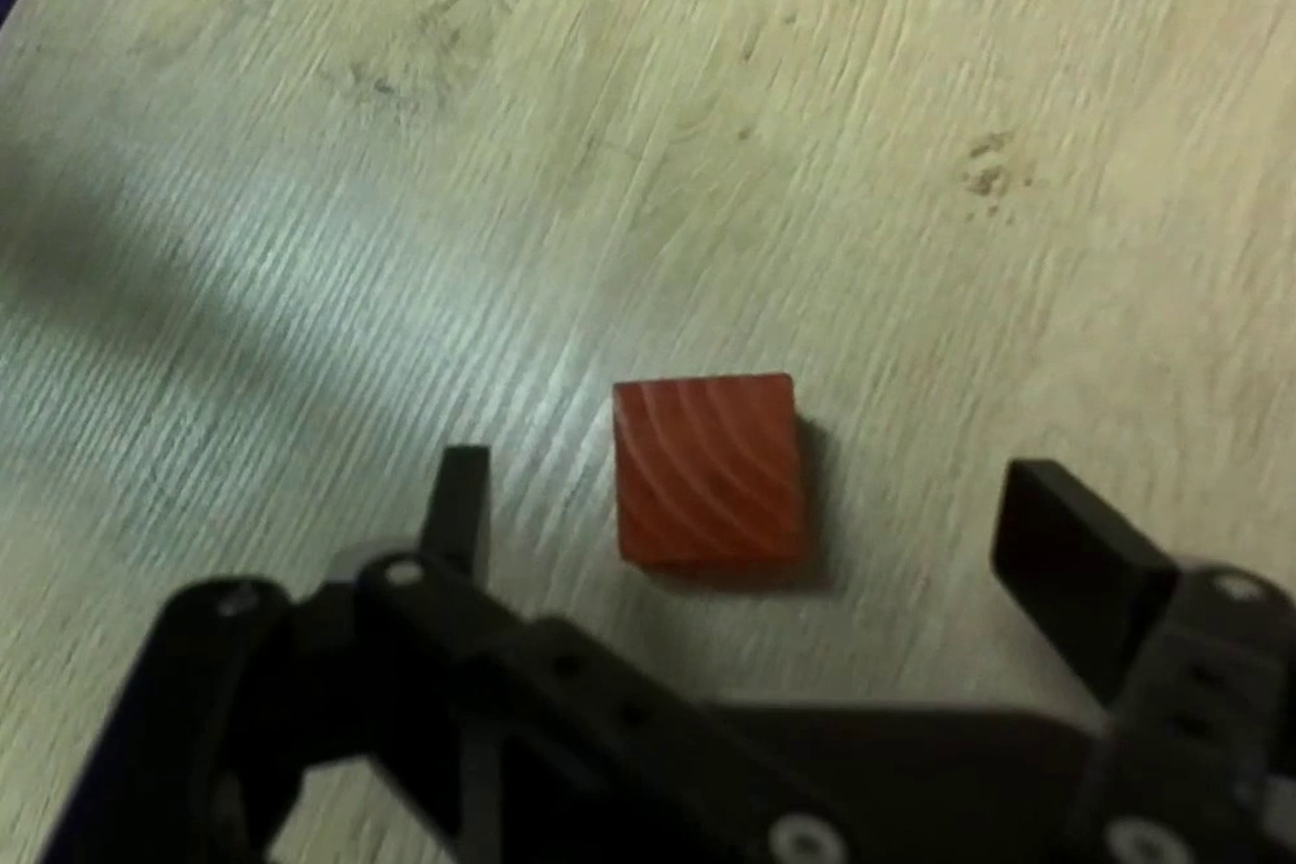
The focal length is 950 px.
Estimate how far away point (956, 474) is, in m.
0.236
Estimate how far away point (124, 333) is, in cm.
27.7
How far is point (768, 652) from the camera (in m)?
0.235
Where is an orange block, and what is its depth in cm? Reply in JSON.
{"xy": [710, 495], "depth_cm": 21.2}
